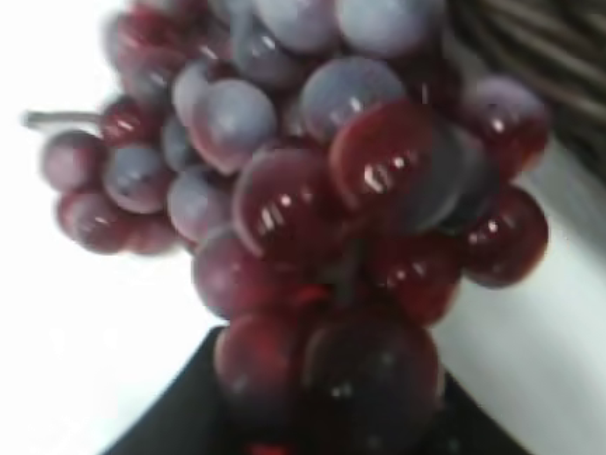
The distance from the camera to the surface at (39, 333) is 210 mm.
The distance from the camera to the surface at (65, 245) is 211 mm.
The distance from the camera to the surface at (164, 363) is 208 mm.
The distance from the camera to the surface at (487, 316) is 205 mm.
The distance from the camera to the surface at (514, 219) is 116 mm.
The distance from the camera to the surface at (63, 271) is 210 mm.
